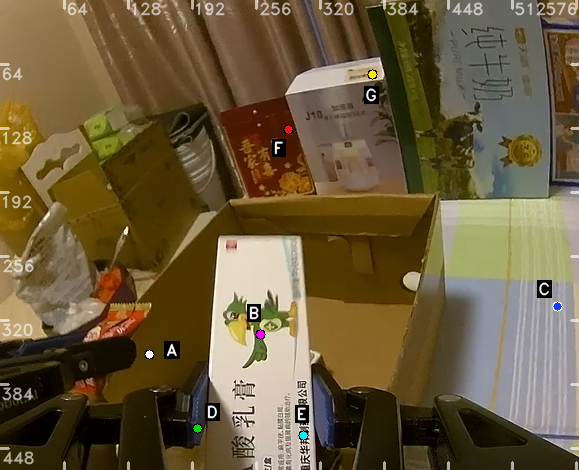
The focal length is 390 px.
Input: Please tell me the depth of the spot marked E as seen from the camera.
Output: That's 11.4 cm.
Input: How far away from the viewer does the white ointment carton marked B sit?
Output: Close to 13.7 cm.
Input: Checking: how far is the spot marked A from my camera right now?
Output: It's about 31.2 cm away.
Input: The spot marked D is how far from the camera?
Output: Maybe 9.4 cm.
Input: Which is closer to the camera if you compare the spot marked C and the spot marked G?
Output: Should be the spot marked C.
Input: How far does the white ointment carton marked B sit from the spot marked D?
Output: I'd say 4.8 cm.
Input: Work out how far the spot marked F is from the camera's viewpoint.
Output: It's 56.0 cm away.
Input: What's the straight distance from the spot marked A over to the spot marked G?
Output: Somewhere around 40.9 cm.
